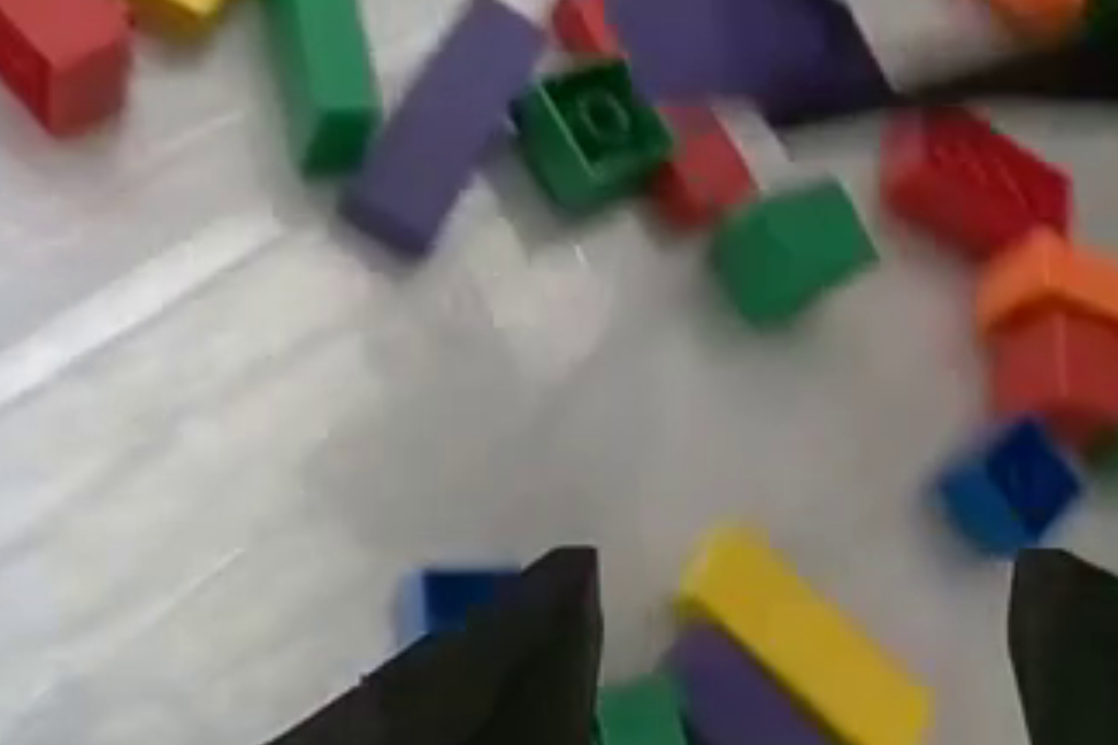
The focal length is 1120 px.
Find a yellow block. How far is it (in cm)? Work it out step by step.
Pixel: (805, 650)
Edge pixels: (694, 552), (924, 744)
Size in the image = √((924 − 694)² + (744 − 552)²) = 300 px
Physical size ≈ 8.1 cm
Depth = focal length × physical size / size in the image = 1120 × 8.1 / 300 = 30.2 cm
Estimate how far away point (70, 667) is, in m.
0.225
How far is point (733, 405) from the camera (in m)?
0.322
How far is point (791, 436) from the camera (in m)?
0.328
